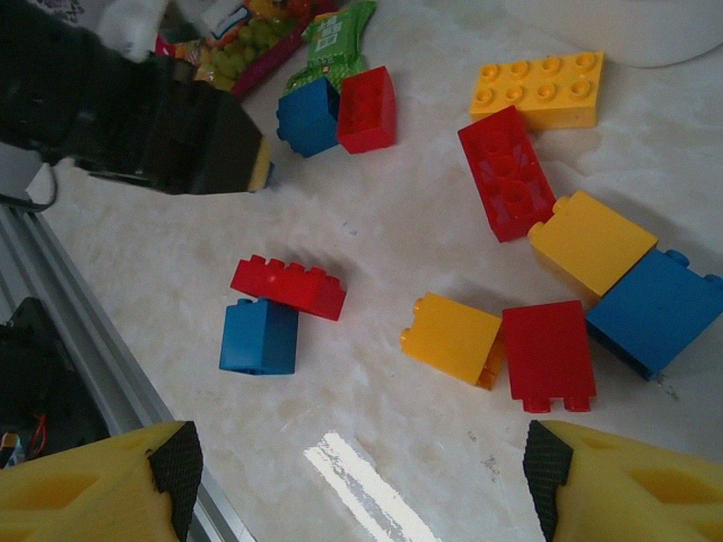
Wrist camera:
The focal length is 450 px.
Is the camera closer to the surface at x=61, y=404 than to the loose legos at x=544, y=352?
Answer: nope
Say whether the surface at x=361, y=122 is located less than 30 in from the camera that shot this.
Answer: yep
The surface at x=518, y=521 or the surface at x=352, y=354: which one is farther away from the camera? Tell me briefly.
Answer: My answer is the surface at x=352, y=354.
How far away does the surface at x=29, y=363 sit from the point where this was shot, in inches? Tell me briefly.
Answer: The depth is 13.9 in.
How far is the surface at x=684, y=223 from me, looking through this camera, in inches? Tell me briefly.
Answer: I'd estimate 7.8 in.
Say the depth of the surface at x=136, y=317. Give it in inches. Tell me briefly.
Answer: The camera is 14.0 in from the surface at x=136, y=317.
